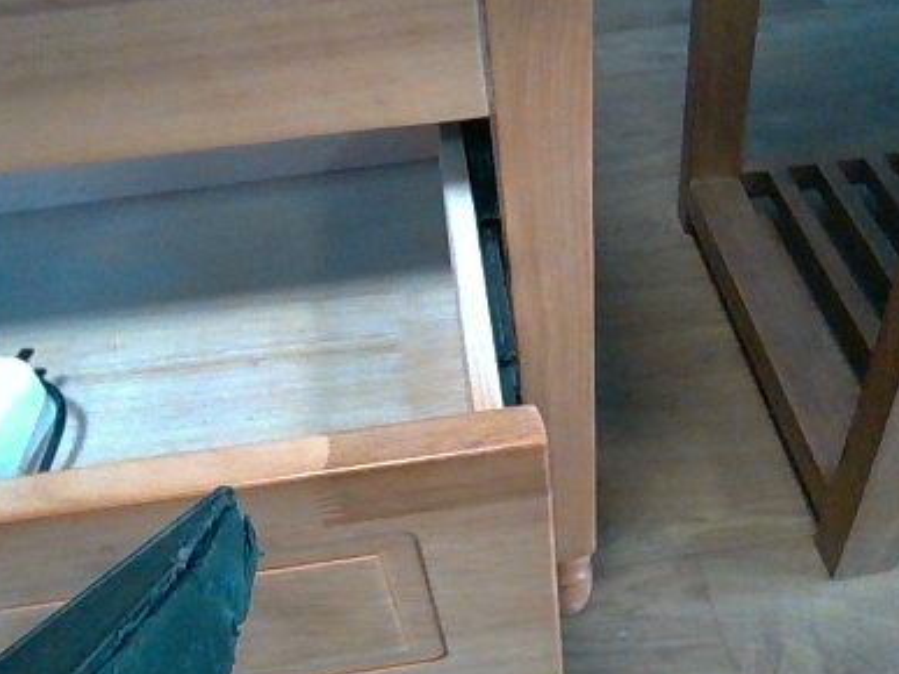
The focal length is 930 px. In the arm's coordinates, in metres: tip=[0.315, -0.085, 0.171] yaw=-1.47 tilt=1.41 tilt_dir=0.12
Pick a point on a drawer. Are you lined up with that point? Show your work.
Drawer: pixel (277, 340)
Spot straight below the gripper: below the image
Offset right in the image ≈ -0.137 m
Offset up in the image ≈ 0.246 m
Image right, in the arm's axes = (cos(yaw), sin(yaw)) = (cos(-1.47), sin(-1.47)) = (0.101, -0.995)
Image up, in the arm's axes = (-sin(yaw), cos(yaw)) = (0.995, 0.101)
Move = offset right × image right + offset up × image up = -0.137 × (0.101, -0.995) + 0.246 × (0.995, 0.101) = (0.231, 0.161) m
Target = tip + move = (0.315, -0.085) + (0.231, 0.161) = (0.546, 0.076) m
Distance to move = √(0.231² + 0.161²) = 0.282 m
Lined up (within 0.02 m)? 0.282 ≥ 0.02, so no
